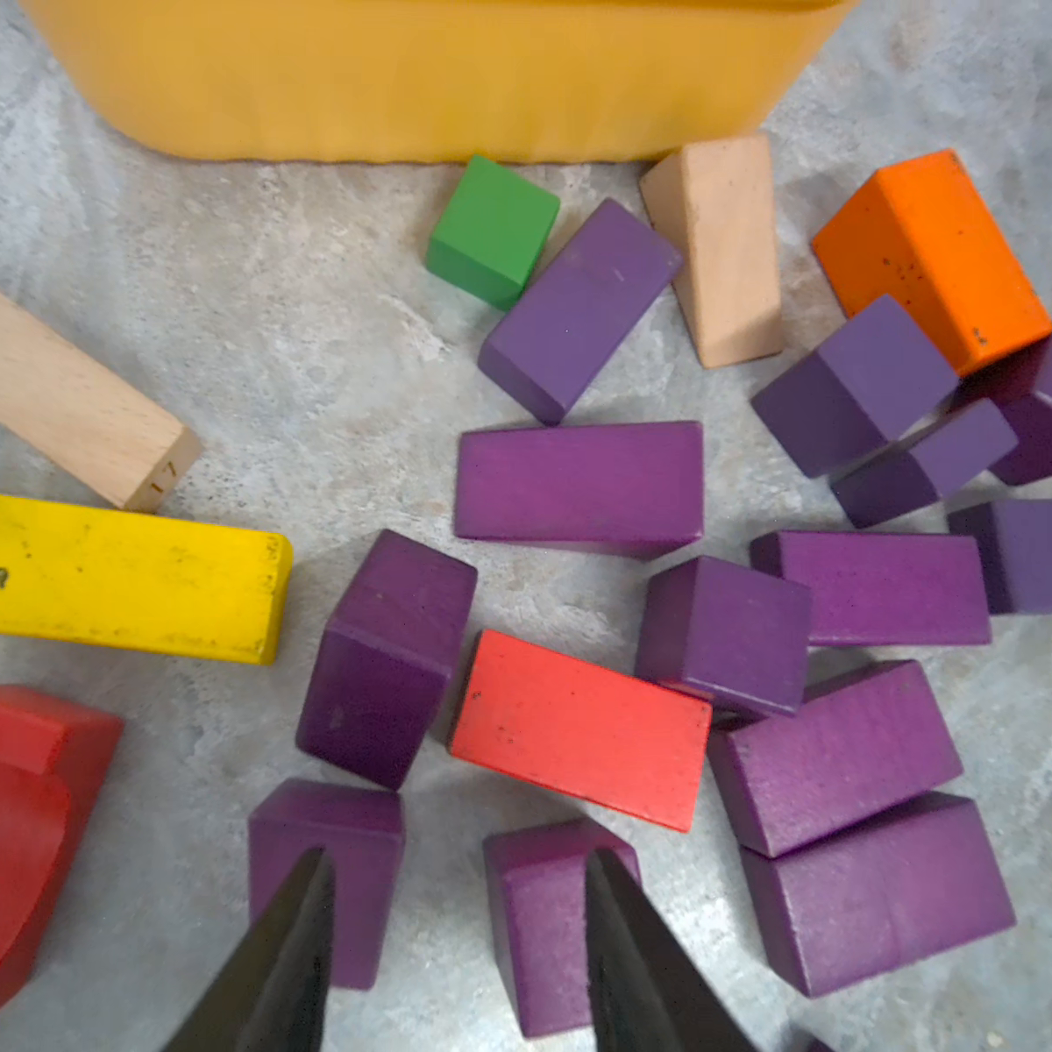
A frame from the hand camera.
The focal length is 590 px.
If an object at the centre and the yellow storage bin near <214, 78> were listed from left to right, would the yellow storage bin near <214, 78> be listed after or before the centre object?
before
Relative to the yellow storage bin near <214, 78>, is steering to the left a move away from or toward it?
toward
